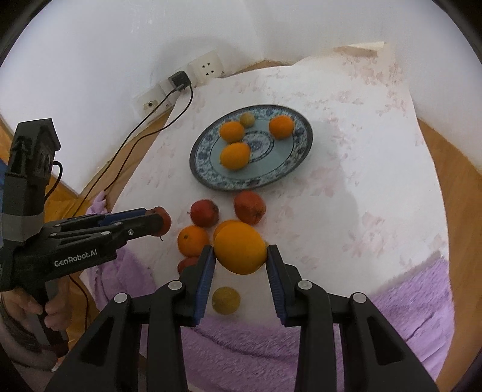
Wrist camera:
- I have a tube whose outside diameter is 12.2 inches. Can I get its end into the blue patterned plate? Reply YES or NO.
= NO
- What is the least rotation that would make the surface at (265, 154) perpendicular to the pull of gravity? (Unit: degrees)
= 1
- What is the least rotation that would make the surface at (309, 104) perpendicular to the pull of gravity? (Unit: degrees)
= 0
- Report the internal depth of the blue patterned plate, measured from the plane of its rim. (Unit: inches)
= 0.6
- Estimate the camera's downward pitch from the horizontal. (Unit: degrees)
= 52
